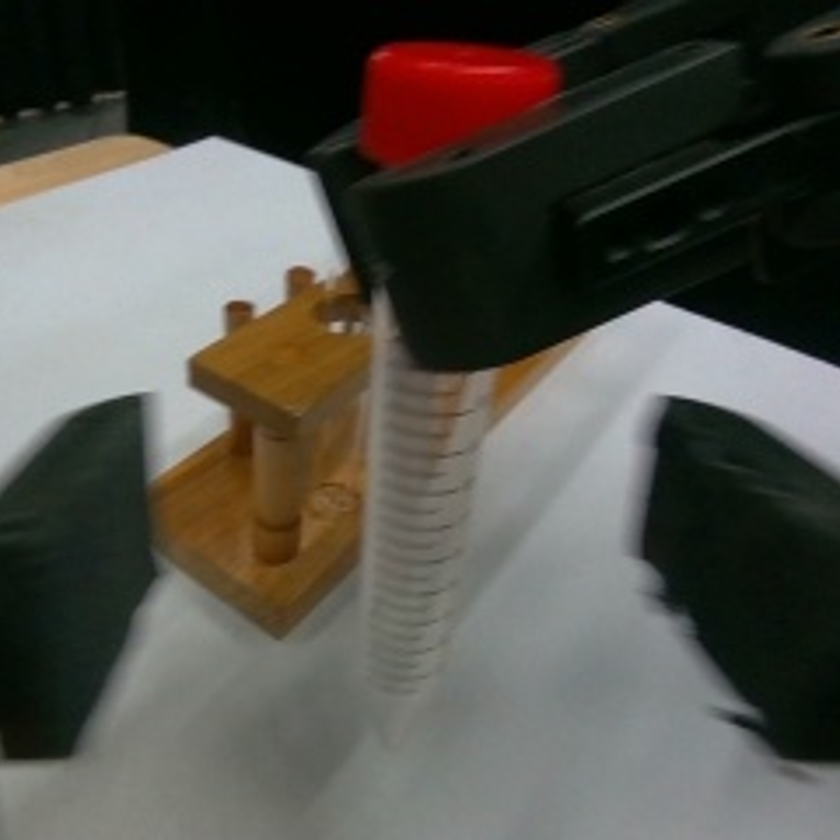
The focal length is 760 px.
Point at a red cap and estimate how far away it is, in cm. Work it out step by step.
Pixel: (446, 89)
Opposite edges: (365, 103), (537, 103)
Span in pixels = 537 - 365 = 172 px
Physical span ≈ 1.6 cm
Depth = focal length · physical span / span in pixels = 760 · 1.6 / 172 = 7.1 cm
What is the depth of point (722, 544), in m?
0.098
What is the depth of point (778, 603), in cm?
8.9
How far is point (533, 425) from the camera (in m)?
0.317
